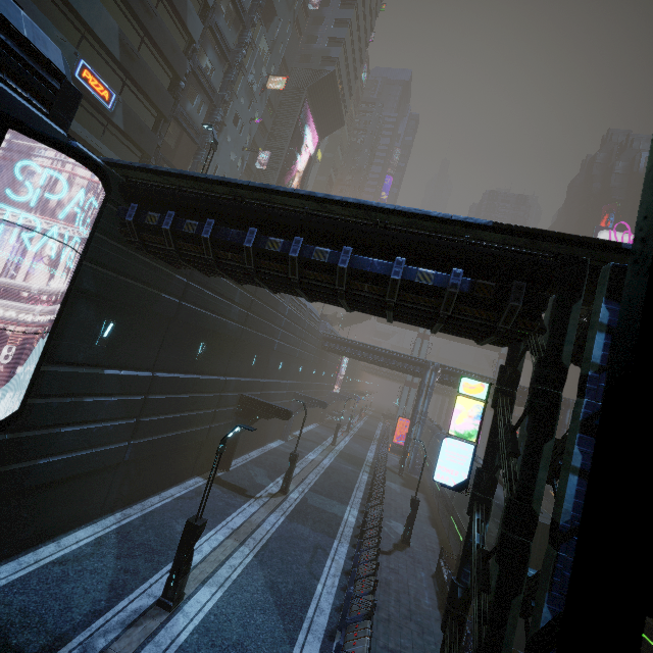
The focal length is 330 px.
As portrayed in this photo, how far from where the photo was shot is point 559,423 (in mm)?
34625

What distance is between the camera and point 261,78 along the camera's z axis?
35875 mm

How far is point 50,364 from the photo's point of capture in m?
9.63

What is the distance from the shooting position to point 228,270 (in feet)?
33.3

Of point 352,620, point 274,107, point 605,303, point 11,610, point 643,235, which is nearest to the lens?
point 643,235

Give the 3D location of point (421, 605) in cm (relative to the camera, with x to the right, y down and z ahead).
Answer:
(391, 1145, 1340)

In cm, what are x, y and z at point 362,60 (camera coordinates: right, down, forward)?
(575, -4223, 5188)

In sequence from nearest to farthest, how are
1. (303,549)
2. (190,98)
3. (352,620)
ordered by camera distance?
(352,620) < (303,549) < (190,98)

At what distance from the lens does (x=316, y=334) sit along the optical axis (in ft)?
118

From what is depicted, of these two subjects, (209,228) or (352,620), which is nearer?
(209,228)

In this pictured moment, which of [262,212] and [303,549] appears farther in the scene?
[303,549]

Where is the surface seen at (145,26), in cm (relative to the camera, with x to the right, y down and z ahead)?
(-1063, -1764, 1917)

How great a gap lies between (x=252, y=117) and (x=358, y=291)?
1431 inches

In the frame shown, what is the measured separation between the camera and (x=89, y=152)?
889 cm

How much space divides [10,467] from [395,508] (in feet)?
71.4

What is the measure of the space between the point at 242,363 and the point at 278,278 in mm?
13085

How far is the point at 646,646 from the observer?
43.0ft

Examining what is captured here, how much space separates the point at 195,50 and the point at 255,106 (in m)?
12.5

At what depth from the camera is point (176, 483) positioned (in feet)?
56.9

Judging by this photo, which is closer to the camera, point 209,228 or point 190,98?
point 209,228

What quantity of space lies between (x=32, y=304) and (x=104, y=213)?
3189mm

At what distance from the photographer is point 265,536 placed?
592 inches

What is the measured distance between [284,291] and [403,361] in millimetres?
28500
